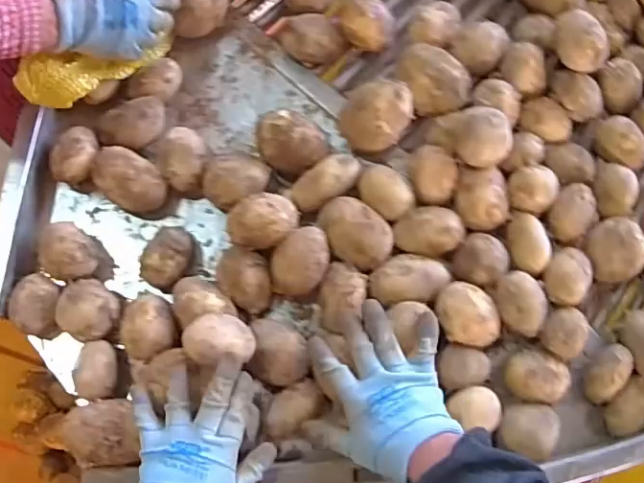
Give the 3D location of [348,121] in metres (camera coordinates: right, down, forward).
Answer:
(0.029, -0.123, 0.605)

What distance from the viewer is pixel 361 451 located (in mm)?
482

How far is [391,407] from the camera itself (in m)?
0.487

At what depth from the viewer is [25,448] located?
0.867 m

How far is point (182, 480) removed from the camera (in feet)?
1.440

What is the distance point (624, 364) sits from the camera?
545 mm

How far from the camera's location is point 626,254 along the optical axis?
56.5 cm

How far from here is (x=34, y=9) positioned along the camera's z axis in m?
0.488

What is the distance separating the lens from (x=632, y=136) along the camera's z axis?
1.957 ft

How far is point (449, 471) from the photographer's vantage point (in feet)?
1.414

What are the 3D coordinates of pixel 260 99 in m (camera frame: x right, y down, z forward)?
(-0.069, -0.162, 0.657)
